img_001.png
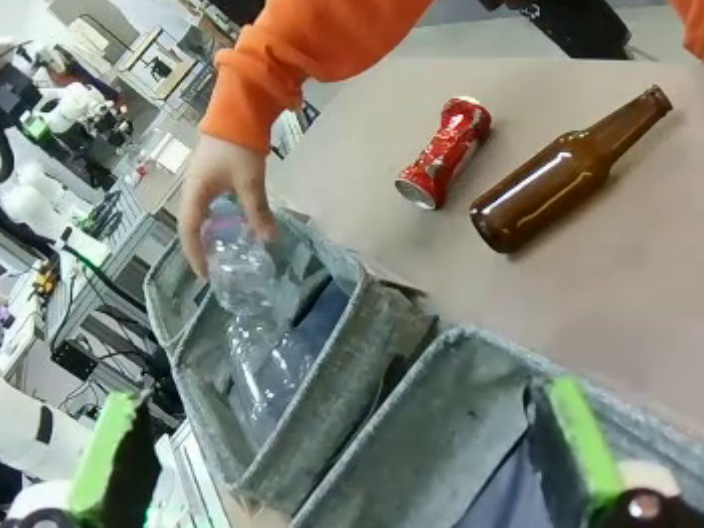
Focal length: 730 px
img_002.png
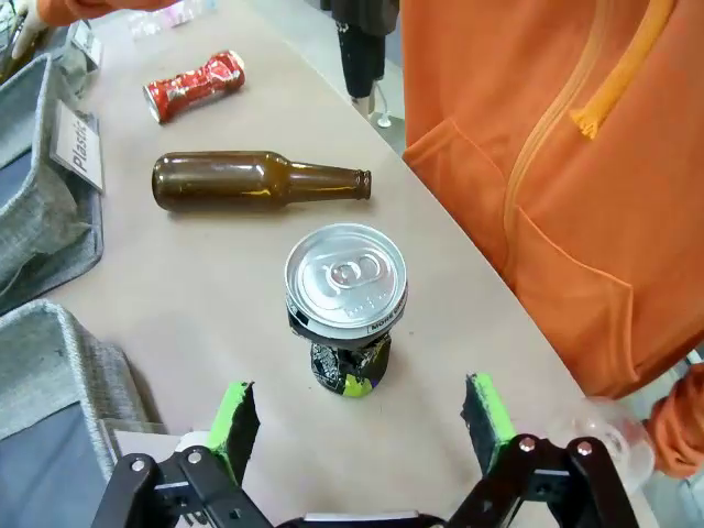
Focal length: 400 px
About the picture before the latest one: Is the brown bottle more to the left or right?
right
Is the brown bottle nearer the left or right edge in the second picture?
left
